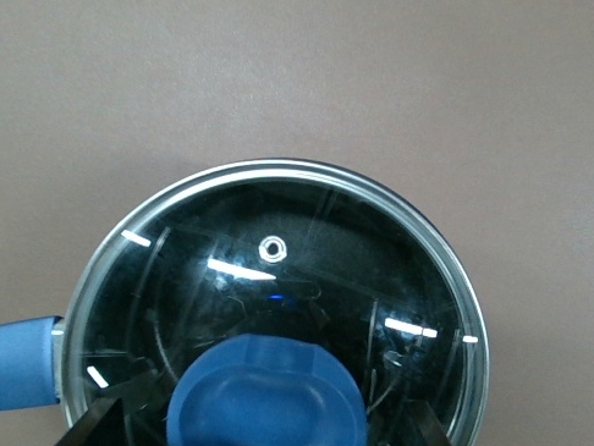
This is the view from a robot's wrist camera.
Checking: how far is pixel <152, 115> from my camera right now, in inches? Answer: Approximately 10.6 in.
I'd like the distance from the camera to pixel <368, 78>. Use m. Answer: Its depth is about 0.270 m.
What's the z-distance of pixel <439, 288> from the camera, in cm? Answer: Looks like 18.8 cm.
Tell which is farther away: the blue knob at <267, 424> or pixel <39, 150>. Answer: Pixel <39, 150> is further away.
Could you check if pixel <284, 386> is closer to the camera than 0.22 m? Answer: yes
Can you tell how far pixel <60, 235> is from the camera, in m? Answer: Estimated at 0.274 m.
